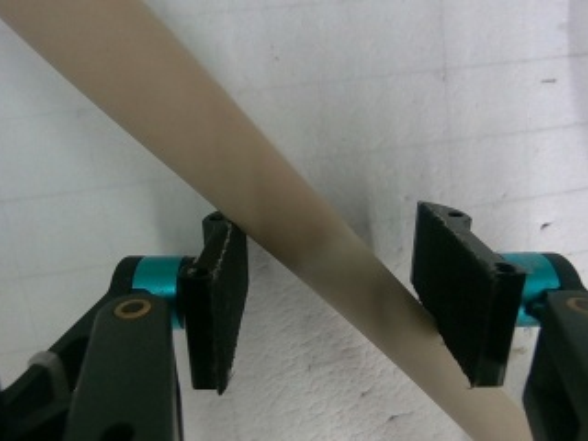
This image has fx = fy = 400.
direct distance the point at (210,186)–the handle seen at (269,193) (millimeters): 11
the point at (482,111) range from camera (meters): 0.11
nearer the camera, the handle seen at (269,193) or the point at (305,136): handle seen at (269,193)
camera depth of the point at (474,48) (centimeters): 11
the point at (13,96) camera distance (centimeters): 9
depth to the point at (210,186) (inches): 3
